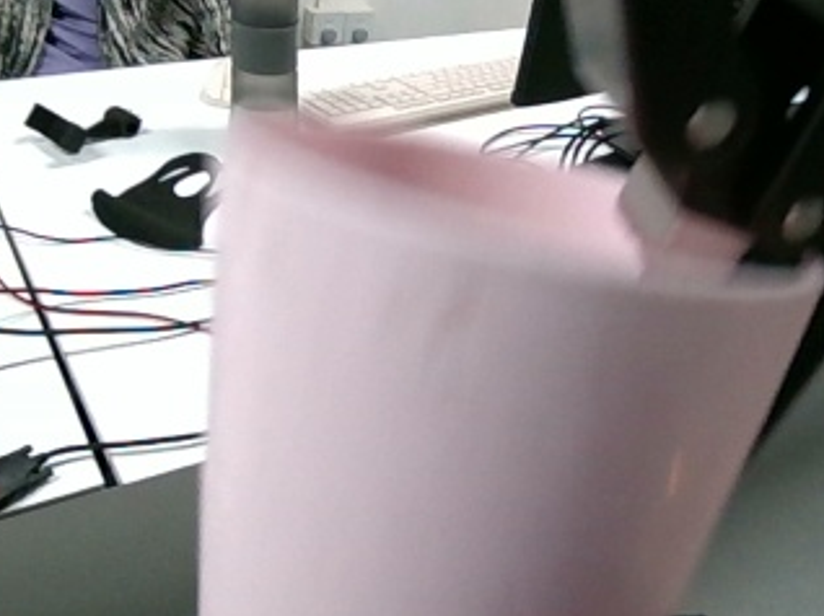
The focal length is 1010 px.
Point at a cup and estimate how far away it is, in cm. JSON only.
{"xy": [485, 415], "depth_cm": 9.8}
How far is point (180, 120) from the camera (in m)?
1.156
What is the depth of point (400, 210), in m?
0.093
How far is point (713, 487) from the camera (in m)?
0.114
